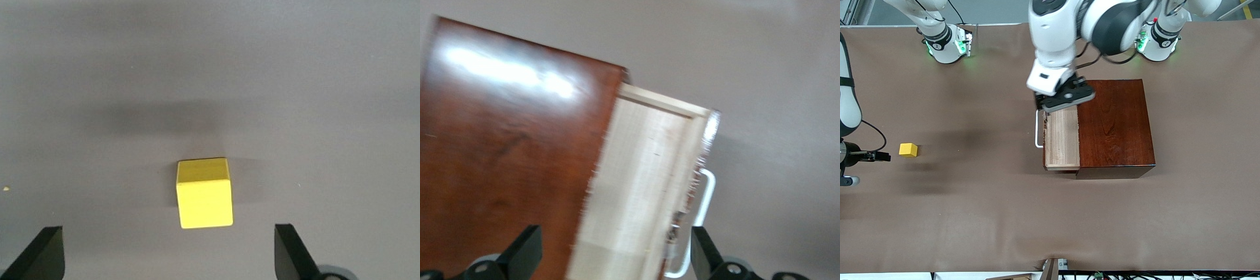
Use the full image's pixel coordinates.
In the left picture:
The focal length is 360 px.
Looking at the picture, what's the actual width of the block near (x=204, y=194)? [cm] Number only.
5.0

